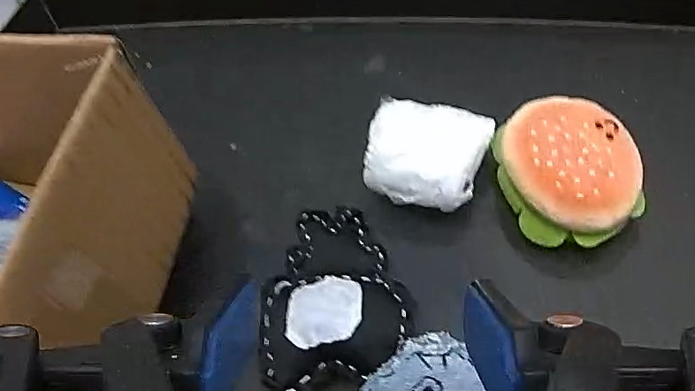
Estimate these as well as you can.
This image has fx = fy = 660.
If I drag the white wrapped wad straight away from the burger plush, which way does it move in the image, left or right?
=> Left.
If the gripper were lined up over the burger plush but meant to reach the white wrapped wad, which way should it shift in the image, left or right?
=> Left.
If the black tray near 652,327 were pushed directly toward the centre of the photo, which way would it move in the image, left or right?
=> Left.
